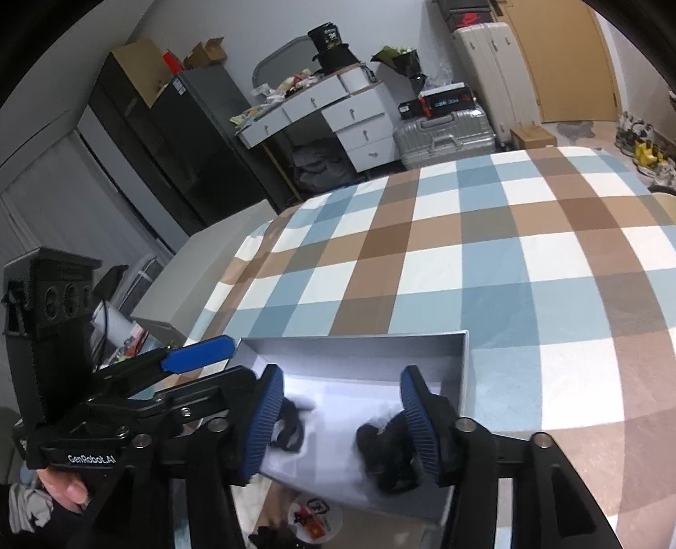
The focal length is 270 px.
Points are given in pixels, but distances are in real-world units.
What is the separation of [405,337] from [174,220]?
305.4cm

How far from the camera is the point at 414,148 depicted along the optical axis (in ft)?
3.902

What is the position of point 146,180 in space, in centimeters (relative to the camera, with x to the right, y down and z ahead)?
(-196.0, -101.4, 219.7)

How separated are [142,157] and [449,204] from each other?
2833mm

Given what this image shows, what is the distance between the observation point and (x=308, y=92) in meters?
1.309

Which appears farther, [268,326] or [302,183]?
[302,183]

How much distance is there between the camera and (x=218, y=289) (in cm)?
47.7

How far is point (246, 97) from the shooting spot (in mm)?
1817

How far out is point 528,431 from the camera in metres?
0.118

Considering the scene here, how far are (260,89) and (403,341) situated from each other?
1901 mm

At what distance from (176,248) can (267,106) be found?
2159 mm

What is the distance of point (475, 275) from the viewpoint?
0.230 m

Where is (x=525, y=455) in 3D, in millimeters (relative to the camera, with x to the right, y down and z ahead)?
(57, 53, 55)

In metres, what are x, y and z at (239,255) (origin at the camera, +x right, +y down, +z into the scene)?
(-0.199, -0.040, 0.528)

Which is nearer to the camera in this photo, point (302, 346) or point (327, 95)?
point (302, 346)

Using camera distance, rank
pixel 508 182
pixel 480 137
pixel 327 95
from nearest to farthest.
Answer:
pixel 508 182 < pixel 480 137 < pixel 327 95

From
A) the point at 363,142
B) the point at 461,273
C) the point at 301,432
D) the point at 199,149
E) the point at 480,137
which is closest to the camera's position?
the point at 301,432

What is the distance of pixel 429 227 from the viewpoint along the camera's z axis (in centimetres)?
31.6

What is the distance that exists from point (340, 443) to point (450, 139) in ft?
4.227

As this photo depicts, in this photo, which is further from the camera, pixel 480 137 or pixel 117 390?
pixel 480 137

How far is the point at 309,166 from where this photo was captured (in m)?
1.840

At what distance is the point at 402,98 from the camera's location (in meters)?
1.533

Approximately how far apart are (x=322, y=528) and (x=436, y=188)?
16.56 inches
